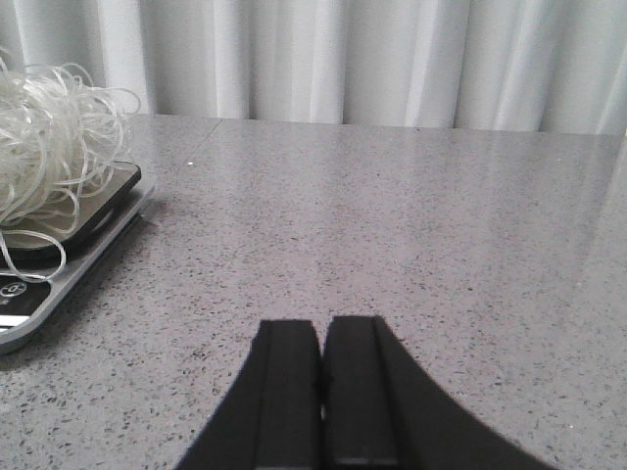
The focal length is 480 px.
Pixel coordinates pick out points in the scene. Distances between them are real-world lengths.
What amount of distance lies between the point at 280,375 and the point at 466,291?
0.780 feet

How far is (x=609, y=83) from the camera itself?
0.649 meters

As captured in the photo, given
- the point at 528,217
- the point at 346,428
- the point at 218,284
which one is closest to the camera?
the point at 346,428

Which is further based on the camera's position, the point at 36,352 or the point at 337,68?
the point at 337,68

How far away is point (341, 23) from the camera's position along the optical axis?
0.636m

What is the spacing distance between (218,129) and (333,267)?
368 millimetres

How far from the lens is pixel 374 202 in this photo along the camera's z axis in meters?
0.427

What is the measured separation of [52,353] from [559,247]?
0.338 m

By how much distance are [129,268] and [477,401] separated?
0.216 m

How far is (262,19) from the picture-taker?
65.8cm

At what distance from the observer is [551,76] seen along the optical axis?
65.6 cm

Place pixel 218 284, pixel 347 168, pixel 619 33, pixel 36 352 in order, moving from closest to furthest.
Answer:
pixel 36 352 < pixel 218 284 < pixel 347 168 < pixel 619 33

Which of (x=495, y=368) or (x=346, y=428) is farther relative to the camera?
(x=495, y=368)

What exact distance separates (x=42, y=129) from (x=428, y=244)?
0.263m

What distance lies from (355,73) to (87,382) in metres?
0.565

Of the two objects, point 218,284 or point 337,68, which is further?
point 337,68

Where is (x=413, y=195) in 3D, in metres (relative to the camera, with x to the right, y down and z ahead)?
(0.095, -0.026, 0.445)

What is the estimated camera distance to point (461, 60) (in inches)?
25.82

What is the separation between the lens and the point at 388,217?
1.304 ft

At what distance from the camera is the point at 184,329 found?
256 millimetres

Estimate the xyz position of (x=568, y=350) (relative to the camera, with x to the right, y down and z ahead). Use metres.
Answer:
(0.135, 0.066, 0.254)

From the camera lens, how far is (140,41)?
639 millimetres

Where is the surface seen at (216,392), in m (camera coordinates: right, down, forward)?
(-0.042, 0.076, 0.217)
